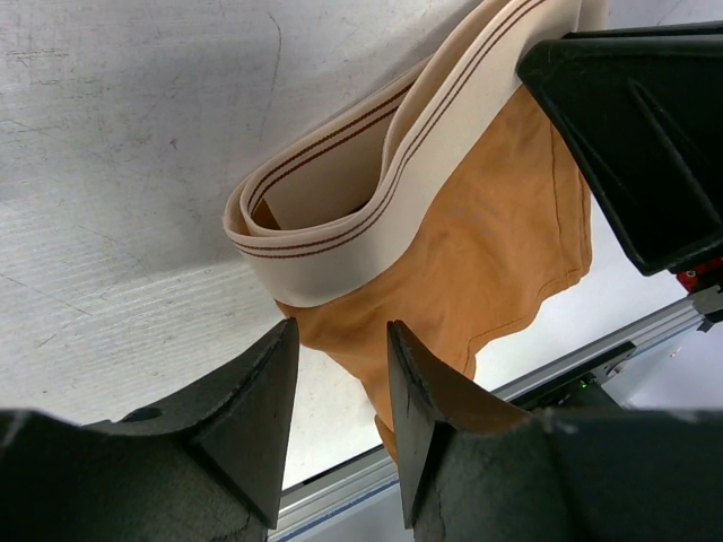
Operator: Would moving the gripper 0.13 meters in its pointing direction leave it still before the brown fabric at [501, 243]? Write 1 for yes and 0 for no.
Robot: 0
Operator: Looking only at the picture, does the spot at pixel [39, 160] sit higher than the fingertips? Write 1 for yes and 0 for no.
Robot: 1.
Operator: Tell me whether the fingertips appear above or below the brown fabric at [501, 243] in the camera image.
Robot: The fingertips appear below the brown fabric at [501, 243] in the camera image.
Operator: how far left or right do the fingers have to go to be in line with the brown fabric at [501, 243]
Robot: Should be 7 centimeters to the right.
